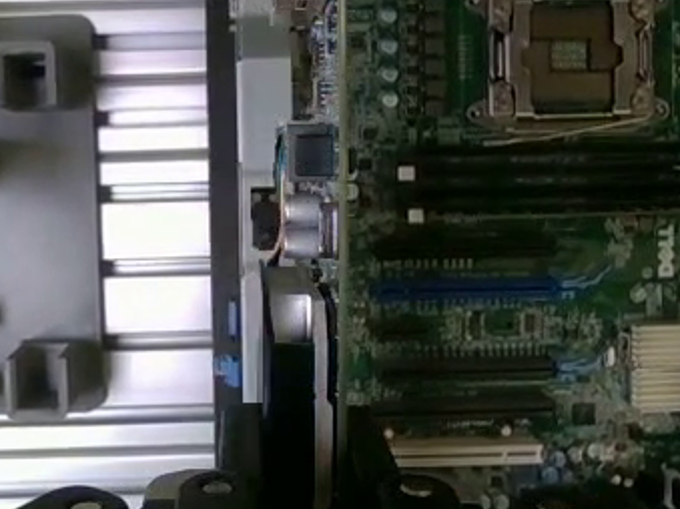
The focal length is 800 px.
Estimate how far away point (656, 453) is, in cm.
40.2
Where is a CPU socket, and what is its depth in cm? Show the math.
Location: (570, 43)
Edges: (488, 55), (652, 55)
Apparent size = 652 − 488 = 164 px
Real size ≈ 8.2 cm
Distance from the camera = focal length × real size / apparent size = 800 × 8.2 / 164 = 40.0 cm
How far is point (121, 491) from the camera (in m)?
0.423
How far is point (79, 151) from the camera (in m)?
0.412
